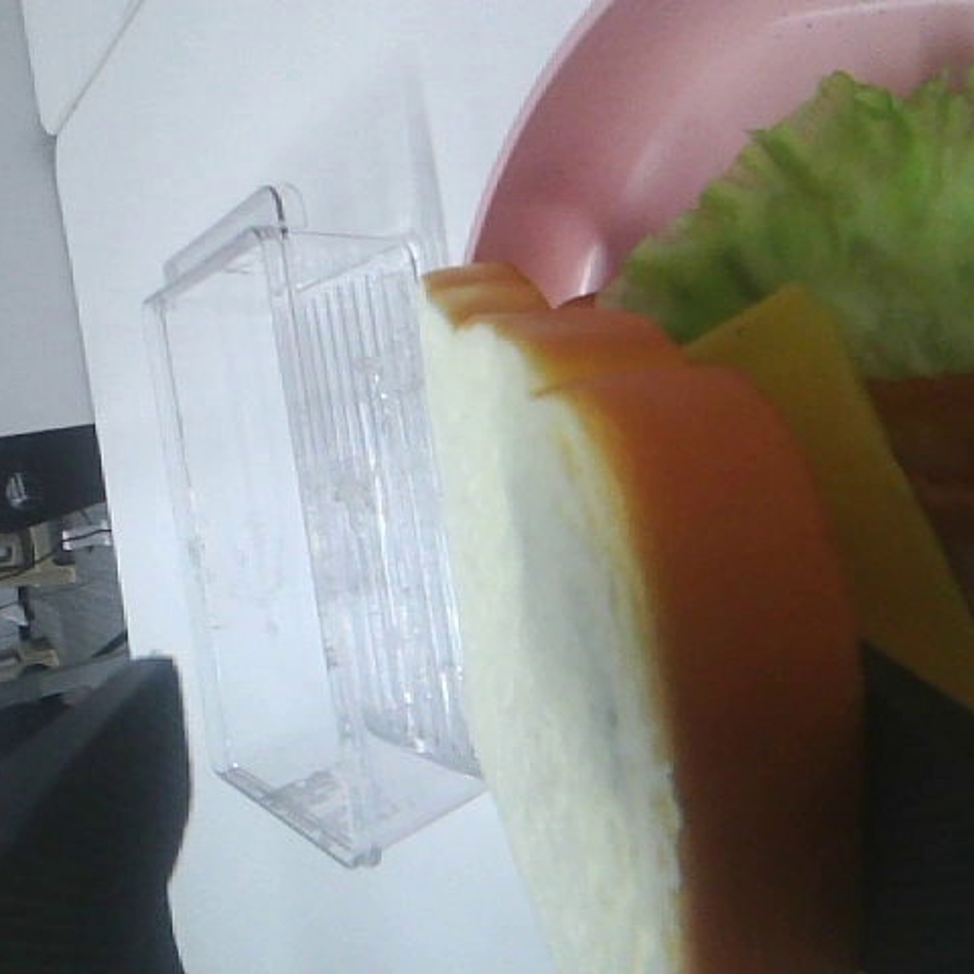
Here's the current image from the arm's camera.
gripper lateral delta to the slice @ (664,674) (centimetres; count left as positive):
-1.8
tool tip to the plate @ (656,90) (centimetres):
13.0
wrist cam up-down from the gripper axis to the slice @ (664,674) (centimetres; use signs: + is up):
2.0
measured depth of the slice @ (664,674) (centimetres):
9.2
